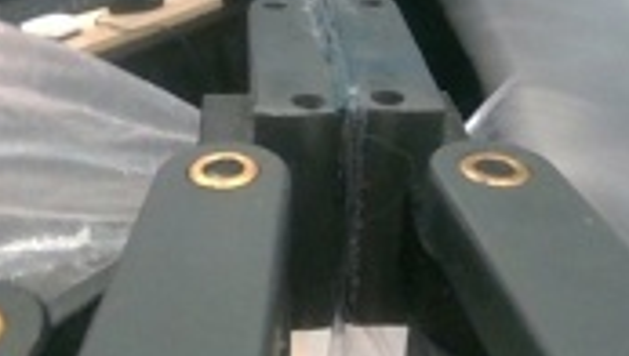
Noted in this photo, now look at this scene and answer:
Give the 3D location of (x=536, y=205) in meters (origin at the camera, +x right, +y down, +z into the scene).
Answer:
(0.021, 0.002, 0.075)

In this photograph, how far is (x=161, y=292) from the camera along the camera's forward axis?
6.2 centimetres

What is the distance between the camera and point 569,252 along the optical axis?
0.226 ft

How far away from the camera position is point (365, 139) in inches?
3.52

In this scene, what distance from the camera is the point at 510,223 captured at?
0.073 metres

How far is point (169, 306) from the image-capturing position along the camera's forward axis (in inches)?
2.39

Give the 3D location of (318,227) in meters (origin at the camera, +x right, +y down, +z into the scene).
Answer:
(0.000, 0.006, 0.094)

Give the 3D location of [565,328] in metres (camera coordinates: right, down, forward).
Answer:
(0.018, 0.011, 0.061)

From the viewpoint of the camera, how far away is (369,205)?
3.64 inches

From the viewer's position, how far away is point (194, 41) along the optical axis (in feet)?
4.652

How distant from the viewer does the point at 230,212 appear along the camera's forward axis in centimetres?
7.2

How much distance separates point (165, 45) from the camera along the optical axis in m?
1.369
